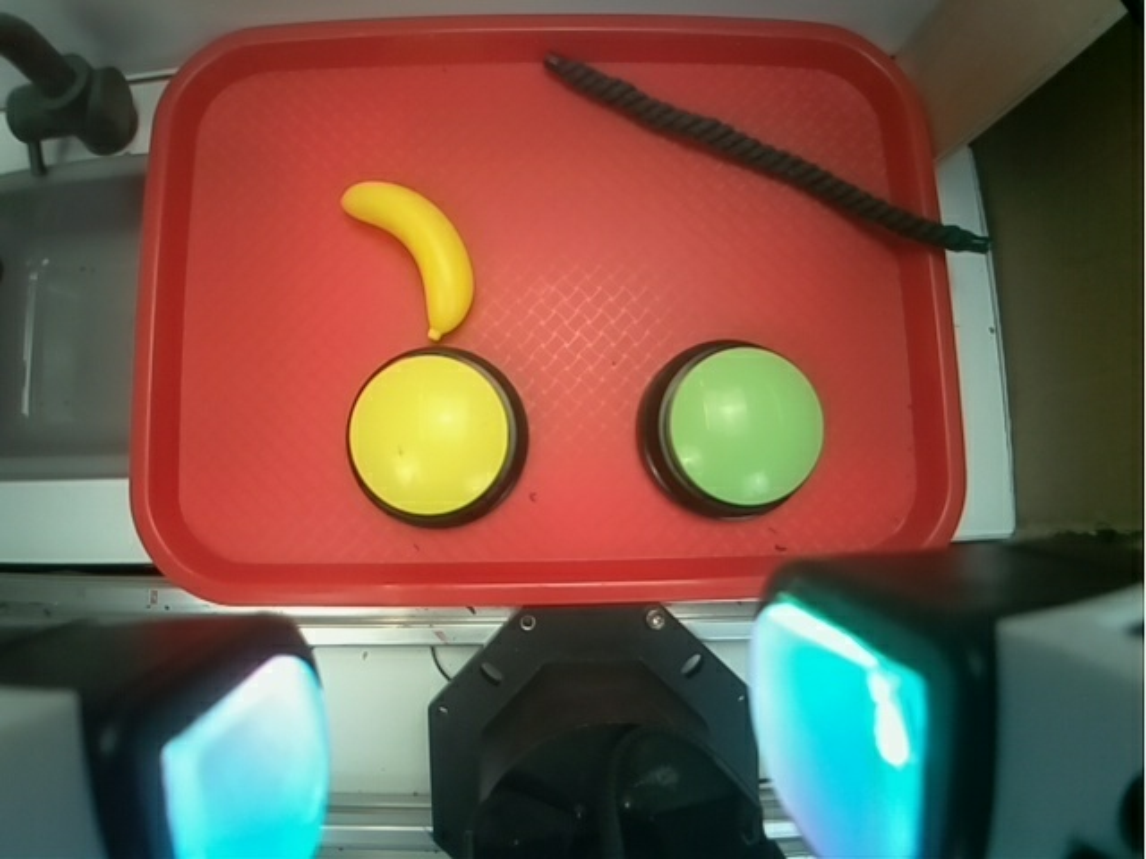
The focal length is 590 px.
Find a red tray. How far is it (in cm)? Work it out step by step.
Pixel: (253, 466)
Edge pixels: (138, 311), (949, 311)
Apparent span = 949 - 138 = 811 px
True span ≈ 43.7 cm
Depth = focal length × true span / apparent span = 590 × 43.7 / 811 = 31.8 cm
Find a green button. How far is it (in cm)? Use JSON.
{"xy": [738, 428], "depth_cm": 28.1}
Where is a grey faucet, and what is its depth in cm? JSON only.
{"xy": [63, 99], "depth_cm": 29.0}
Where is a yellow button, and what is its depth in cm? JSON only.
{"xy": [432, 435], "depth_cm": 27.9}
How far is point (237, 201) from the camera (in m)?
0.32
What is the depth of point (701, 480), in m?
0.28
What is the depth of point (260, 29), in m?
0.32
